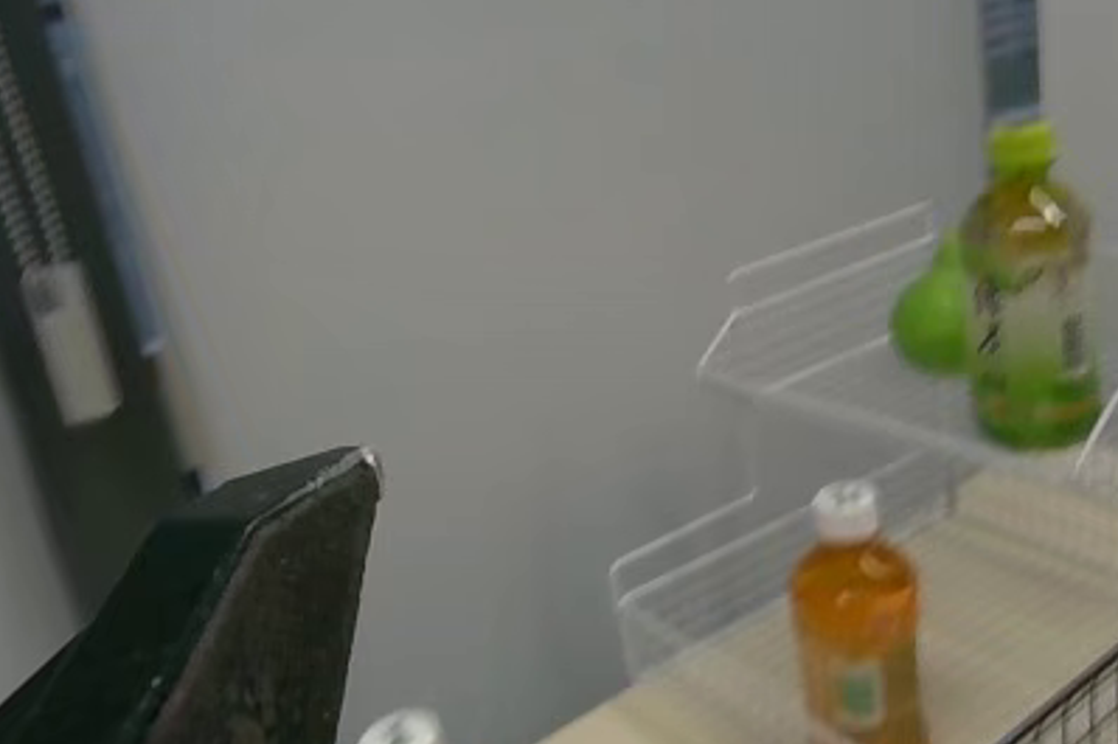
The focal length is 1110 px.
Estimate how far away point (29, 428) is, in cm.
55.7
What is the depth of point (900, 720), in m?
0.527
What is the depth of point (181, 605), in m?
0.069
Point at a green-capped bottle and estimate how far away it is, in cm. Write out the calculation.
Position in the image: (1035, 366)
Endpoints: (1019, 122), (1038, 448)
Size in pixels = √((1038 - 1019)² + (448 - 122)²) = 327 px
Actual size ≈ 15.7 cm
Distance from the camera = focal length · actual size / size in pixels = 1110 · 15.7 / 327 = 53.3 cm
